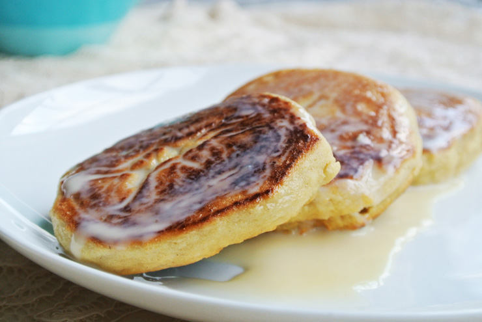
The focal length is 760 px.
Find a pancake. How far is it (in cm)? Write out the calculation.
Location: (191, 185)
Opposite edges: (56, 234), (322, 138)
Span in the image = √((322 - 56)² + (234 - 138)²) = 283 px
Physical span ≈ 8.2 cm
Depth = focal length × physical span / span in the image = 760 × 8.2 / 283 = 22.0 cm
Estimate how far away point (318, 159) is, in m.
0.22
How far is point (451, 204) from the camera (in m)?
0.28
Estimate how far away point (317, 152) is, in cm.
22.4
